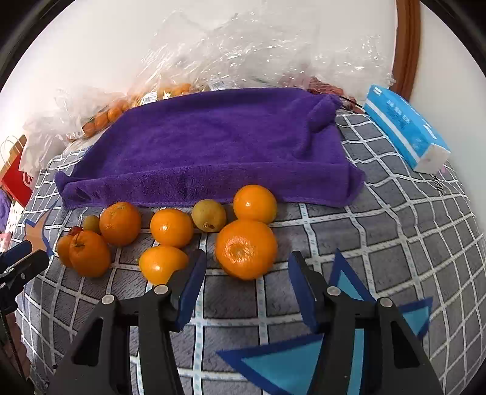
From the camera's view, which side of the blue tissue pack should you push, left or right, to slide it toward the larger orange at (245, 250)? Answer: Right
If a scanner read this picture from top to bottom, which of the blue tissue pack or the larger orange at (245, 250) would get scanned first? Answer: The blue tissue pack
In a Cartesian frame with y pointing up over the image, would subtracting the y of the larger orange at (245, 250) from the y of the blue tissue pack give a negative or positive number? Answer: Positive
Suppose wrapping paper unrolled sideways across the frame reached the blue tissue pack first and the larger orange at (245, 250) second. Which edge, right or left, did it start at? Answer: Right
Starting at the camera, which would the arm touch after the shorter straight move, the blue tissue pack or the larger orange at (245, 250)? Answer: The larger orange
